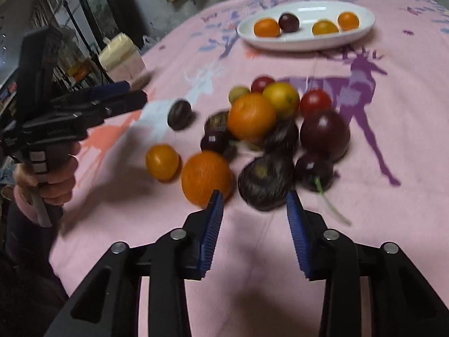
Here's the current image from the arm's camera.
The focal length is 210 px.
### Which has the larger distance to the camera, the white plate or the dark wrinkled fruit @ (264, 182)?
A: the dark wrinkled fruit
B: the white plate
B

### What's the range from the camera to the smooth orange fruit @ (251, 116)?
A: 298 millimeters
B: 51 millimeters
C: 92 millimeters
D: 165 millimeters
D

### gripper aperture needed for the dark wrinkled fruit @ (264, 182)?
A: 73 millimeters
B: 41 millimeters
B

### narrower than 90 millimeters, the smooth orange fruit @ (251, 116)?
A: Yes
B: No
A

